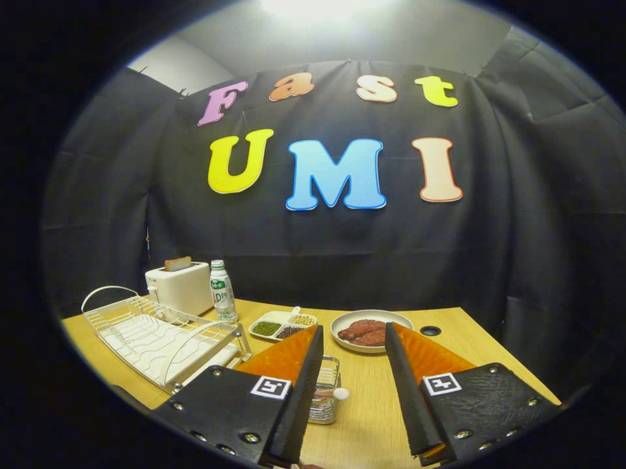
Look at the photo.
The bottle located at (222, 291) is how far from the camera (inches)? Just the number. 20.5
What's the camera's distance to the spot at pixel (223, 126) (inches)? Just the number. 33.5
How much is the distance from the bottle located at (222, 291) to the spot at pixel (358, 294) (inches)? Just the number. 18.2
Give the range difference of the spot at pixel (216, 139) relative to the spot at pixel (484, 228). Answer in inches. Just the number. 9.5
Tell me the distance from the viewpoint to the spot at pixel (358, 294). Answer in inches. Just the number. 28.3
Say the depth of the spot at pixel (247, 142). Answer in inches. Just the number. 32.2
Quick sanity check: the spot at pixel (199, 282) more than 50in out from the camera? no
What depth does the camera see the spot at pixel (460, 179) at (inches)? Just the number. 25.4
